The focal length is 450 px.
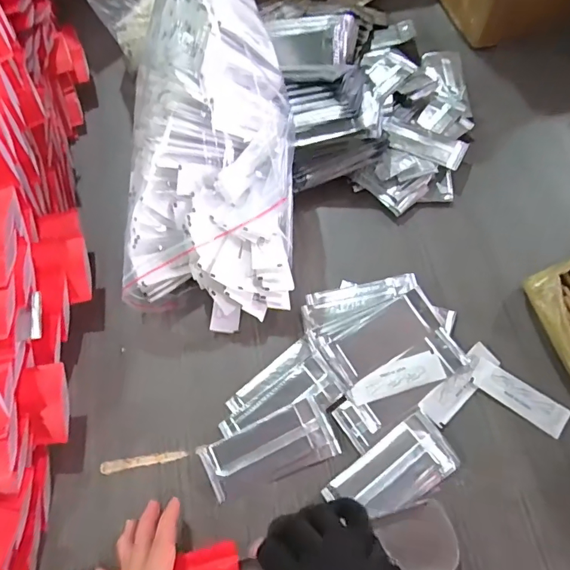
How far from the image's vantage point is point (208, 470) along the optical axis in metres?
0.431

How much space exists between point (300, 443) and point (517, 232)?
1.093ft

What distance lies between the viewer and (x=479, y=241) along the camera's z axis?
1.684ft

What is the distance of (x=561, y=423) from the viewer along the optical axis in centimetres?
42.7

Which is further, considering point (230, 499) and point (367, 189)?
point (367, 189)

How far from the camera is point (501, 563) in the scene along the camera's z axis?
0.389 meters

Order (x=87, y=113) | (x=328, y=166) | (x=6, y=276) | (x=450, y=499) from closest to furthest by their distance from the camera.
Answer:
(x=450, y=499) → (x=6, y=276) → (x=328, y=166) → (x=87, y=113)

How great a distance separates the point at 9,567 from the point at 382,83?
652 millimetres

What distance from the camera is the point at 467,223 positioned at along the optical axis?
525 mm

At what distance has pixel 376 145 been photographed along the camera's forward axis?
21.23 inches

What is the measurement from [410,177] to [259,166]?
18.1 cm

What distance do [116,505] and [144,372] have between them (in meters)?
0.129

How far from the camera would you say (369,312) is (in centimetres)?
47.1

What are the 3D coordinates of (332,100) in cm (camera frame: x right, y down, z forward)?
(5.3, -20.5, 50.0)

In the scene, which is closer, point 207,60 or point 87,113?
point 207,60

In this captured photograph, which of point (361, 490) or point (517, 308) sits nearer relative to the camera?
point (361, 490)

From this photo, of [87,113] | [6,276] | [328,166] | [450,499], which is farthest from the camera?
[87,113]

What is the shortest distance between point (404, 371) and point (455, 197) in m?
0.229

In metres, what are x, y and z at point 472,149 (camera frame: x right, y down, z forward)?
(0.237, -0.170, 0.566)

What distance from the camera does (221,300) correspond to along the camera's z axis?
471 mm

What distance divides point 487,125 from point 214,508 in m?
0.553

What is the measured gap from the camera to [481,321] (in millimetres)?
473

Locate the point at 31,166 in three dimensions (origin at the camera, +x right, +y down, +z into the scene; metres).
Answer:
(-0.296, -0.138, 0.524)
